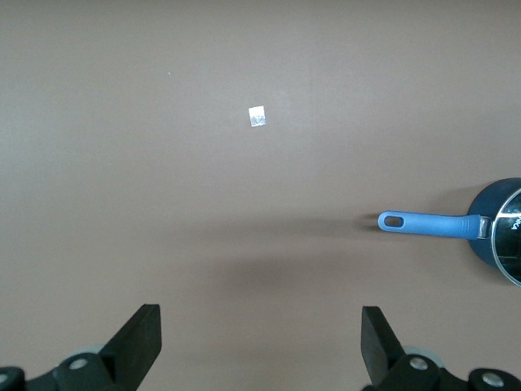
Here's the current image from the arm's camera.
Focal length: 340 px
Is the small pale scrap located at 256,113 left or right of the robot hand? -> left
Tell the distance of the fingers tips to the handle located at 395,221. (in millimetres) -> roughly 373mm
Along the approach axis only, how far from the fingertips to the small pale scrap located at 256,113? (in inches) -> roughly 16.0in
